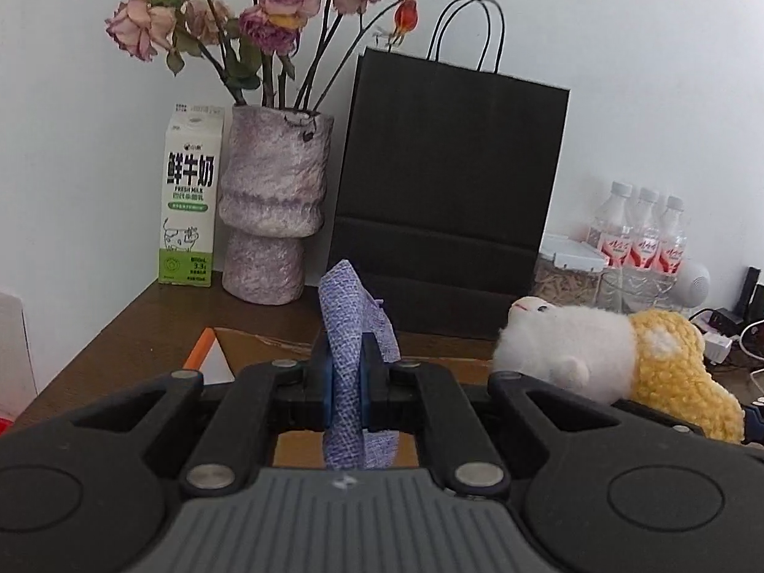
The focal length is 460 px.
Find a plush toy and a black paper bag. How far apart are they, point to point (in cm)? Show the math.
Plush toy: at (596, 359), depth ≈ 16.7 cm
Black paper bag: at (443, 199), depth ≈ 53.3 cm
Gap across the image ≈ 9.0 cm
Depth gap = 53.3 - 16.7 = 36.6 cm
Total distance = √(gap across the image² + depth gap²) = √(9.0² + 36.6²) = 37.7 cm
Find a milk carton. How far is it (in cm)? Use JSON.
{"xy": [188, 199], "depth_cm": 55.6}
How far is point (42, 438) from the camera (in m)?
0.058
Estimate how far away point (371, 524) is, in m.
0.049
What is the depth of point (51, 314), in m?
0.720
